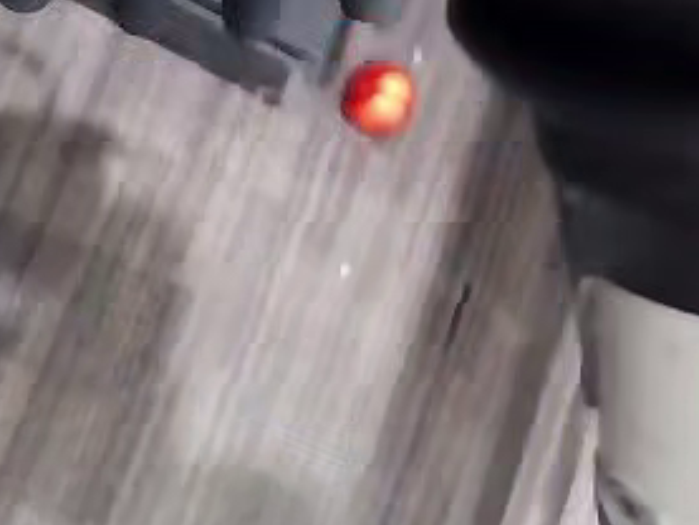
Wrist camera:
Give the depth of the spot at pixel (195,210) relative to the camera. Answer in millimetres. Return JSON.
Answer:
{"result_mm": 605}
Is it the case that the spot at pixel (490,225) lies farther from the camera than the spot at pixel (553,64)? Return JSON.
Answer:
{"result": true}
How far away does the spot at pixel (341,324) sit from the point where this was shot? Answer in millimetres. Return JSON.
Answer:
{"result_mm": 677}
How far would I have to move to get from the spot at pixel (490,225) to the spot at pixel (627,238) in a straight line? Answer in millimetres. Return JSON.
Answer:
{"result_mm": 669}
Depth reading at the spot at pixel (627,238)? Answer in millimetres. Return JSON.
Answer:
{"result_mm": 86}
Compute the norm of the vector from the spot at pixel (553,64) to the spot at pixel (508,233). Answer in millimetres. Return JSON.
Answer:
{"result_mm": 697}
